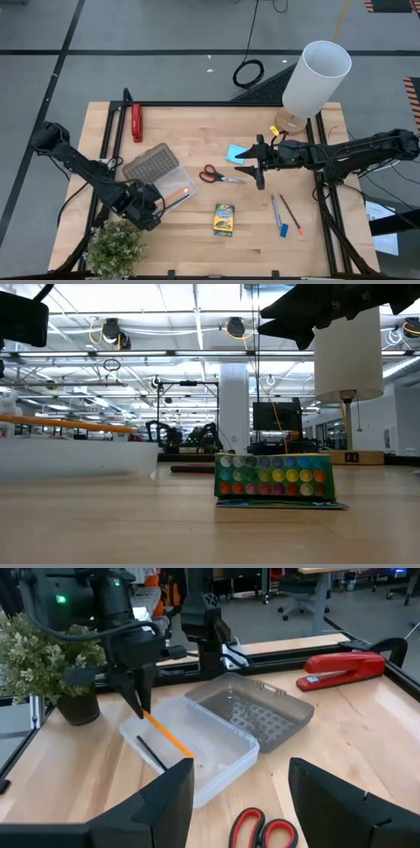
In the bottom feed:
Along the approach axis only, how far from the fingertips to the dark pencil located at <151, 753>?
0.301m
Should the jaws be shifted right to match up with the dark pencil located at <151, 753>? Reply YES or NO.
NO
